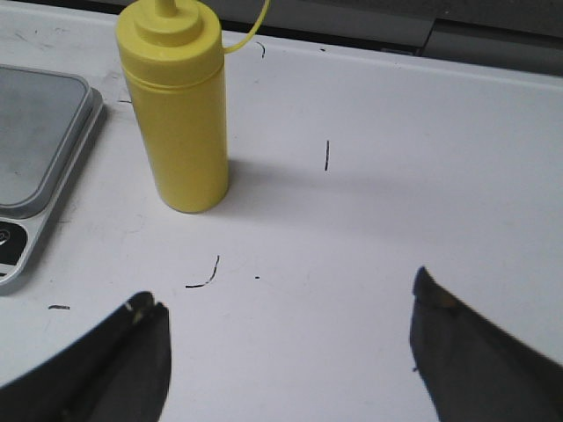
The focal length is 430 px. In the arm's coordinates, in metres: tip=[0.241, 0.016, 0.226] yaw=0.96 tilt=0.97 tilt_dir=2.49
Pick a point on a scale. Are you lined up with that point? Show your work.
Scale: pixel (51, 112)
Going straight down, the gripper lands: below the picture
Gap right in the picture ≈ -0.189 m
Gap up in the picture ≈ 0.237 m
Picture right, in the arm's axes = (cos(yaw), sin(yaw)) = (cos(0.96), sin(0.96)) = (0.574, 0.819)
Picture up, in the arm's axes = (-sin(yaw), cos(yaw)) = (-0.819, 0.574)
Move = gap right × picture right + gap up × picture up = -0.189 × (0.574, 0.819) + 0.237 × (-0.819, 0.574) = (-0.303, -0.019) m
Target = tip + move = (0.241, 0.016) + (-0.303, -0.019) = (-0.062, -0.003) m
Length of the move = √((-0.303)² + (-0.019)²) = 0.304 m
Lined up (within 0.02 m)? 0.304 ≥ 0.02, so no
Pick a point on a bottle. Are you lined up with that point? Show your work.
Bottle: pixel (172, 52)
Going straight down, the gripper lands: below the picture
Gap right in the picture ≈ -0.059 m
Gap up in the picture ≈ 0.166 m
Picture right, in the arm's axes = (cos(yaw), sin(yaw)) = (cos(0.96), sin(0.96)) = (0.574, 0.819)
Picture up, in the arm's axes = (-sin(yaw), cos(yaw)) = (-0.819, 0.574)
Move = gap right × picture right + gap up × picture up = -0.059 × (0.574, 0.819) + 0.166 × (-0.819, 0.574) = (-0.170, 0.047) m
Target = tip + move = (0.241, 0.016) + (-0.170, 0.047) = (0.071, 0.063) m
Length of the move = √((-0.170)² + 0.047²) = 0.176 m
Lined up (within 0.02 m)? 0.176 ≥ 0.02, so no
